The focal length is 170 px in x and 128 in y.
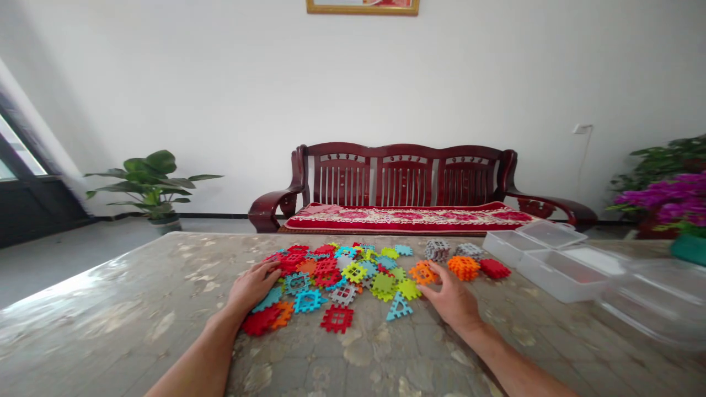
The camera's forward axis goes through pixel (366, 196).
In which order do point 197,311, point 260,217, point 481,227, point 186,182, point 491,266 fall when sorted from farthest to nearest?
point 186,182
point 481,227
point 260,217
point 491,266
point 197,311

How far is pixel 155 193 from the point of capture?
52.26 inches

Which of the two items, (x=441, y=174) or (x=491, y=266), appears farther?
(x=441, y=174)

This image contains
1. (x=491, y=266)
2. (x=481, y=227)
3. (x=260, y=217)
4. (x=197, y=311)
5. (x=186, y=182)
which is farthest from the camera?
(x=186, y=182)

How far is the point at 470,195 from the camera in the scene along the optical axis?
143.7cm

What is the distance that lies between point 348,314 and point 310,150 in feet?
4.480

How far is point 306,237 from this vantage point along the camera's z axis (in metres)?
0.637

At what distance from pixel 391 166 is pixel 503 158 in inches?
34.94

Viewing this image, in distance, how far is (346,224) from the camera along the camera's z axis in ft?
3.154

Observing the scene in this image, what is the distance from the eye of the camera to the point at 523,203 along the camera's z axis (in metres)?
1.256

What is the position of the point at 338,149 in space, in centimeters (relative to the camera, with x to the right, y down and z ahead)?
(-21.8, -47.4, 133.2)

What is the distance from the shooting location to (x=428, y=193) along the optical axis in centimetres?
142.2

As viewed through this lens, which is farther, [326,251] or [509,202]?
[509,202]

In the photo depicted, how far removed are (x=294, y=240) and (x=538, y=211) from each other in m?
1.491

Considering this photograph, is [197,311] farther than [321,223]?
No

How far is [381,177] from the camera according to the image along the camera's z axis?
4.574 ft

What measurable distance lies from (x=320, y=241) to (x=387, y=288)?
309 mm

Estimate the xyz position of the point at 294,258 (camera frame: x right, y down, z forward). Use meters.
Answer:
(-0.199, 0.225, 0.476)

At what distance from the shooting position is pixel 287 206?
116.2 centimetres

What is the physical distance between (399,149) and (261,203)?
1071mm

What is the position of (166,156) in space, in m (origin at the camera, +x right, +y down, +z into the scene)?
(-1.409, -0.375, 1.219)

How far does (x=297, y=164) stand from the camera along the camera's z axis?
1.323m

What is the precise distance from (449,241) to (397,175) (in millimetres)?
896
